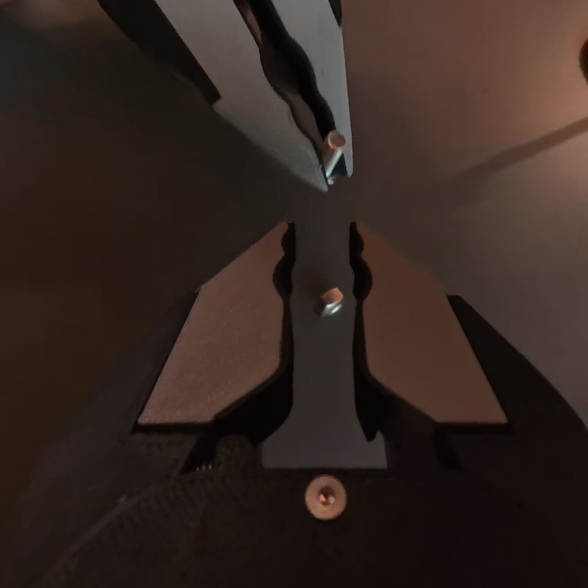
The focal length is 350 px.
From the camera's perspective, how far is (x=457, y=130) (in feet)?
0.645

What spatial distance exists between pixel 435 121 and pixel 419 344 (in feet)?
0.584

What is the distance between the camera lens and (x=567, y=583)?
0.043 m

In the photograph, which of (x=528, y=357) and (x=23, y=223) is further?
(x=23, y=223)

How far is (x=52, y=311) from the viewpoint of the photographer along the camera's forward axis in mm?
195

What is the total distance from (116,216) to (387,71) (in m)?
0.186

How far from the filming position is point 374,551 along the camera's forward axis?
0.048 m

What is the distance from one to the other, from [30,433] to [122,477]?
16.4 centimetres

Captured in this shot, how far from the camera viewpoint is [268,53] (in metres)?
0.165

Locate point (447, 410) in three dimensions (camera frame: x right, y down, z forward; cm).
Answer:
(3.0, 2.1, 6.6)

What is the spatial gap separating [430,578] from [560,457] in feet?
0.104

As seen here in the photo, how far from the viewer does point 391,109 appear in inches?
7.88

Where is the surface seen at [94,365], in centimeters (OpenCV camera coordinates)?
(-9.8, 3.3, 19.1)

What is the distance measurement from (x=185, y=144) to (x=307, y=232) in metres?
0.090

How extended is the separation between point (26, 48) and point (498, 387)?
0.306m

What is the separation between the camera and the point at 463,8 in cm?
20.6

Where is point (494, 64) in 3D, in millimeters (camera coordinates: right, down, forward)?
(132, -152, 201)

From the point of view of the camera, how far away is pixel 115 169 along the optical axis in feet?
0.668

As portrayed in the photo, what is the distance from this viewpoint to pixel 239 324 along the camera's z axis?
8.8 centimetres
